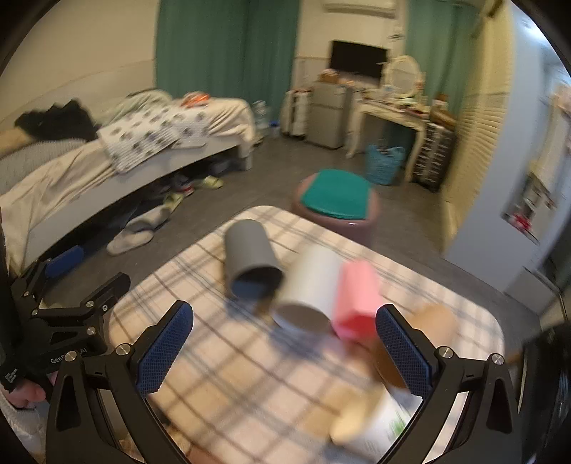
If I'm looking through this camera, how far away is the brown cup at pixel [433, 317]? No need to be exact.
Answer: Close to 20 centimeters.
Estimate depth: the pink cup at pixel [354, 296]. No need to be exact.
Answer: Estimated at 24 centimeters.
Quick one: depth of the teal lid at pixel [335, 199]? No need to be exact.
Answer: Roughly 60 centimeters.
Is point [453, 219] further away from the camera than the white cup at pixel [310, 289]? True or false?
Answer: true
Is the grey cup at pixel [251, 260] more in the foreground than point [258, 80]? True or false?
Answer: true
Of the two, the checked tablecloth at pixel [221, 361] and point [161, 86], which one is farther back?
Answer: It would be point [161, 86].
